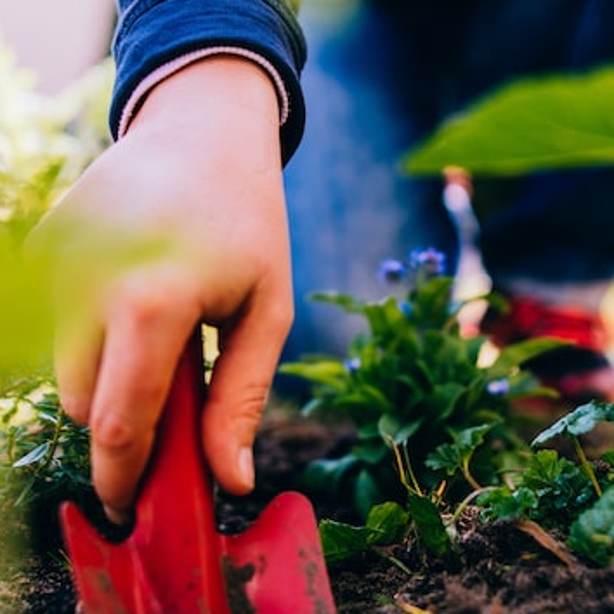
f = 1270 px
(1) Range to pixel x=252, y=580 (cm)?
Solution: Pixel x=252, y=580 sits about 43.3 cm away.
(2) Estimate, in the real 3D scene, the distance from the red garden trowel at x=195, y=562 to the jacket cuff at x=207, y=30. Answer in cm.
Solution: My estimate is 21.1 cm.
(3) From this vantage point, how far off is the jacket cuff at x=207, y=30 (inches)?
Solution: It's about 19.8 in away.
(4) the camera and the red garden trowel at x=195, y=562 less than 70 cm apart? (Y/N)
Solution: Y
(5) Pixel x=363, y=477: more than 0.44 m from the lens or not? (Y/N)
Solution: Y
